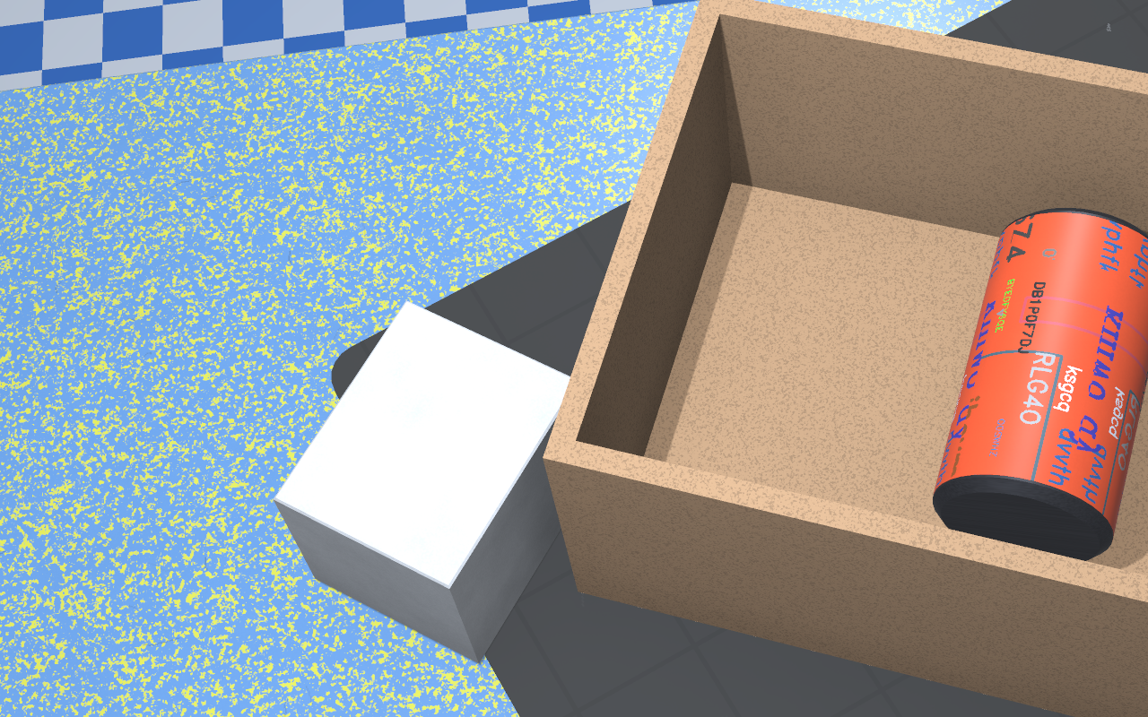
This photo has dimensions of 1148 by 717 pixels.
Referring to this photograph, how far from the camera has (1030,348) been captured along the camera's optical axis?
0.816 meters

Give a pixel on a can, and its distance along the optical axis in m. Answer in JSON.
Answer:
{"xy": [1051, 386], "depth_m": 0.807}

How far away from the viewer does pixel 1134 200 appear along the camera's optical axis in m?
0.861

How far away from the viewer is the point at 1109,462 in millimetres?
804

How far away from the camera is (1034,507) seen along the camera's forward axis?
0.797m

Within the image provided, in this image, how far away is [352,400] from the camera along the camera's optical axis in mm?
824

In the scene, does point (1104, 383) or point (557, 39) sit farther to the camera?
point (557, 39)

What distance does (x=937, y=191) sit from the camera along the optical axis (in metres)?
0.897

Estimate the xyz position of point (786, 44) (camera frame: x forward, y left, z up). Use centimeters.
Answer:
(84.0, -7.9, 11.8)

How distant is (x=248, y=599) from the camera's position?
87.7 cm

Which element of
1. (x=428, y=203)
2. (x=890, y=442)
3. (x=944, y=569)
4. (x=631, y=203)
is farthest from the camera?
(x=428, y=203)

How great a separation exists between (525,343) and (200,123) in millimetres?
188

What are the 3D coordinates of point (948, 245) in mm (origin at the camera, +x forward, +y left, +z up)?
(914, -152, 46)

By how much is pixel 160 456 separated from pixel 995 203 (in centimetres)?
35.1

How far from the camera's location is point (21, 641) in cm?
87.9

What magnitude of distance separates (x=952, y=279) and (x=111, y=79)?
15.10 inches

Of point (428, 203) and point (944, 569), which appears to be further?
point (428, 203)

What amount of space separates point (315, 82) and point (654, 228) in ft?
0.803
